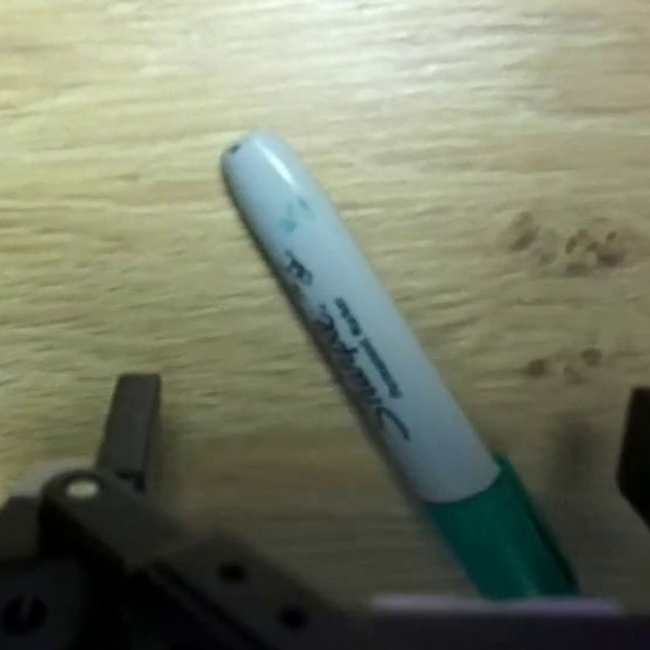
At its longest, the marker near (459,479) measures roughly 120 mm.
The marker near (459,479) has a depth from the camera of 187 mm.
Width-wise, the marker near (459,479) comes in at 20 mm.
